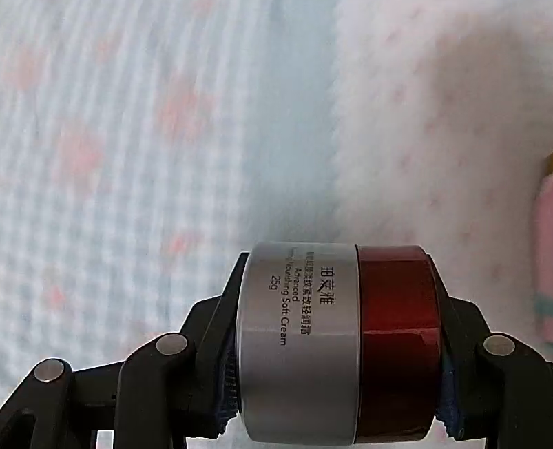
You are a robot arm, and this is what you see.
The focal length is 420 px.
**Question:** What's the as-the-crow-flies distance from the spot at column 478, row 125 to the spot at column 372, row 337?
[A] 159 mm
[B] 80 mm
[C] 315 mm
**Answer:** [C] 315 mm

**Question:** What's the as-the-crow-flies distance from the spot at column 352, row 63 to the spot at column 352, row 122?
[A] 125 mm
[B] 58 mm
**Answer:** [B] 58 mm

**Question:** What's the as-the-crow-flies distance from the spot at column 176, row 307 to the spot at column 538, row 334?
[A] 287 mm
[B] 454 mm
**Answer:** [A] 287 mm

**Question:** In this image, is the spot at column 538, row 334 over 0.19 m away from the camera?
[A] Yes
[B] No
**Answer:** [A] Yes

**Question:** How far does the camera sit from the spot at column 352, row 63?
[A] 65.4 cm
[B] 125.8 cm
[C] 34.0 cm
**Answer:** [C] 34.0 cm

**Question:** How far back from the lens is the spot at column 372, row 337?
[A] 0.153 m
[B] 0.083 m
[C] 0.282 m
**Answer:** [B] 0.083 m

